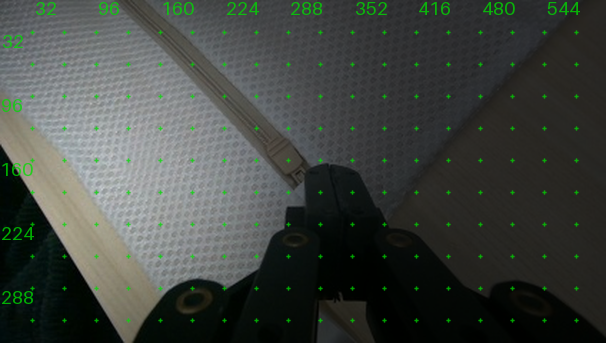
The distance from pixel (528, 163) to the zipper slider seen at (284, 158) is 10.0 centimetres.
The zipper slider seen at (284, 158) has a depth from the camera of 13.7 centimetres.
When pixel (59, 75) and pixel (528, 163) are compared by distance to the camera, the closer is pixel (528, 163).
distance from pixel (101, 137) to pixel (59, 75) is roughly 4.7 centimetres
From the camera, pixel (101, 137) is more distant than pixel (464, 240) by 3.2 centimetres.
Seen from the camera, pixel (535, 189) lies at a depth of 12.3 centimetres.
